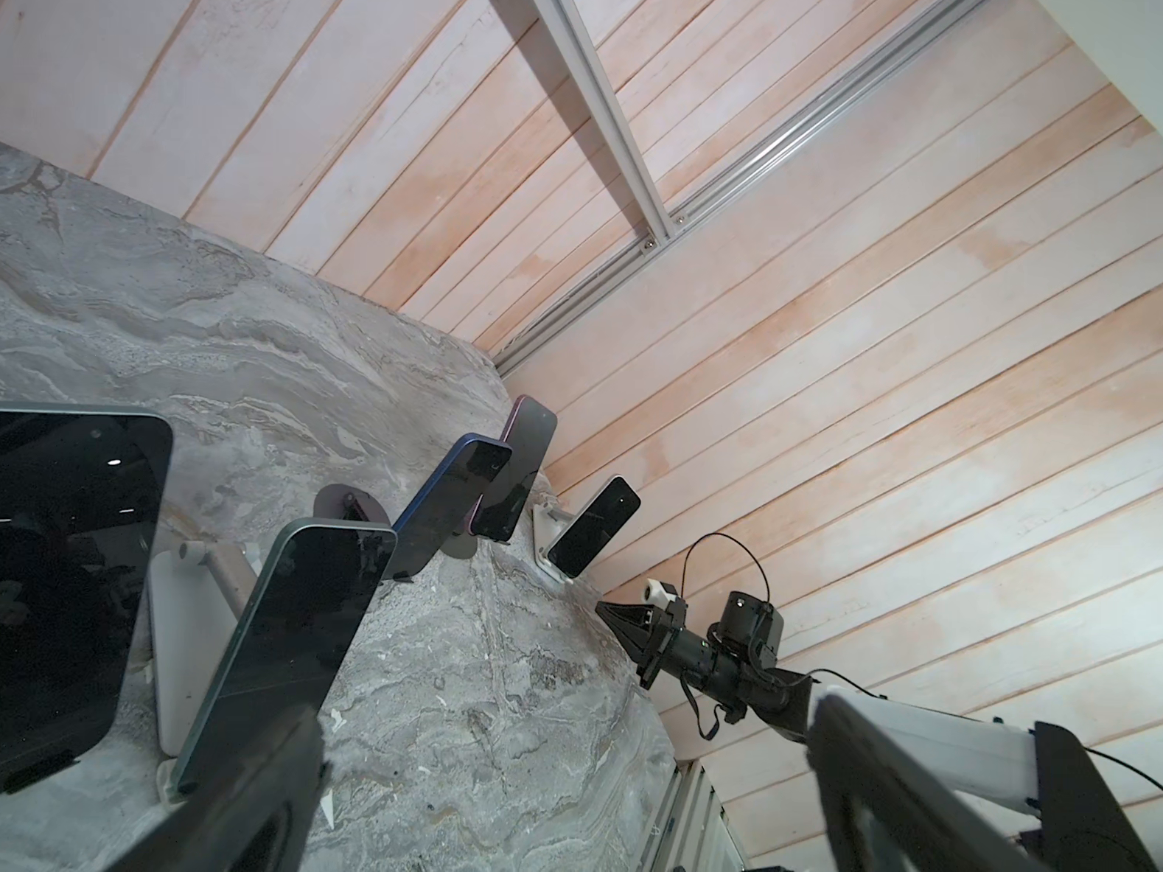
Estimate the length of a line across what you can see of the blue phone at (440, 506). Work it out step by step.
Actual size ≈ 14.4 cm
Opposite edges: (388, 576), (491, 439)
Apparent size = sqrt((491 - 388)^2 + (576 - 439)^2) = 171 px
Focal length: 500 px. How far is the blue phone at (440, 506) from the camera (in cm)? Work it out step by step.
Distance = focal length * actual size / apparent size = 500 * 14.4 / 171 = 42.1 cm
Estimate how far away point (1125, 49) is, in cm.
60.2
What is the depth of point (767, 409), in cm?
79.9
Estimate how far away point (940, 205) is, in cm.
71.7
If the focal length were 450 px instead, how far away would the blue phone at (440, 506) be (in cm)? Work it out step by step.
Distance = focal length * actual size / apparent size = 450 * 14.4 / 171 = 37.9 cm
